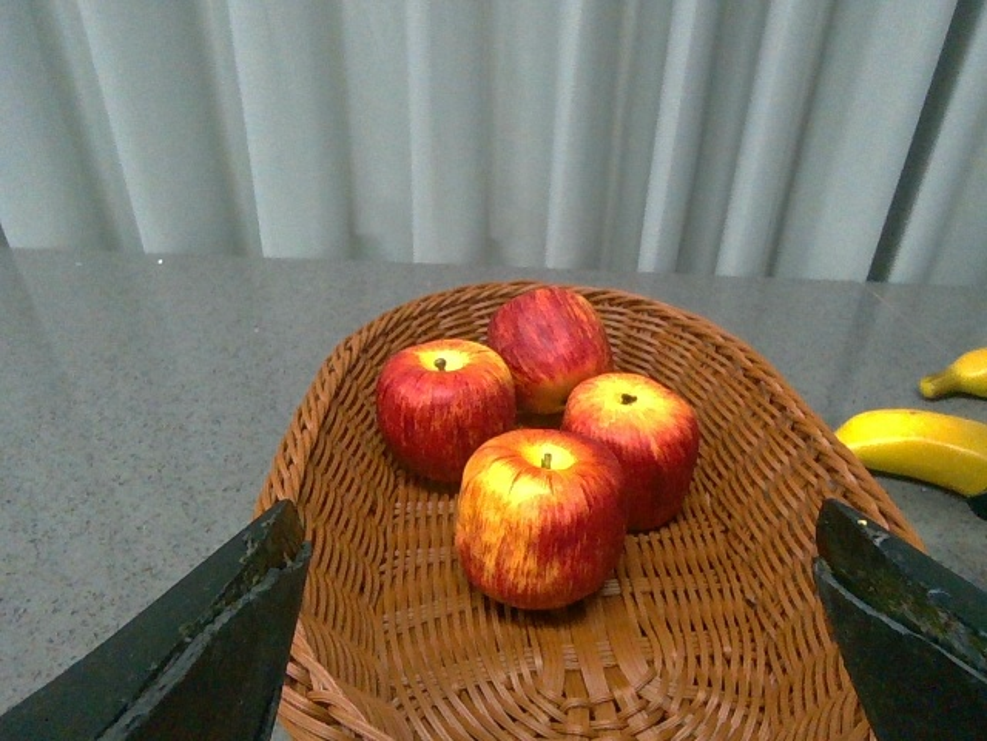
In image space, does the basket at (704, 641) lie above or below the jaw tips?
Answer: Below
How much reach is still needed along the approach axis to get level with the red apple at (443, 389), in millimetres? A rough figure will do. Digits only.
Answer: 173
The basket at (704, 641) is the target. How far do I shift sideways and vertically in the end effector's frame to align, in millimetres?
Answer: 75 right, 143 down
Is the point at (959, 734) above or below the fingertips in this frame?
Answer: Below
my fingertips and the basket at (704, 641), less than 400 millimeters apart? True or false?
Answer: True
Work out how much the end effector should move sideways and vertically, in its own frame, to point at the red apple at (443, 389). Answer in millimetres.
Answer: 32 left, 81 down
